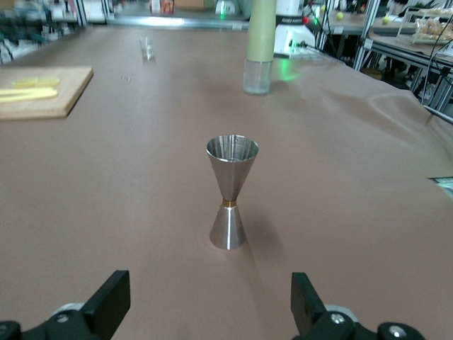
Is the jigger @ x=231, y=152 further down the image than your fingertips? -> No.
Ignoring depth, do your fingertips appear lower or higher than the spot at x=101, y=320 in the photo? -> The fingertips are higher in the photo.
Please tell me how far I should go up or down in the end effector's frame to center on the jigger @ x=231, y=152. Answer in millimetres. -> Move 73 mm up.
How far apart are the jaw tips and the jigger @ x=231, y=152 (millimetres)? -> Around 132 mm, I'd say.
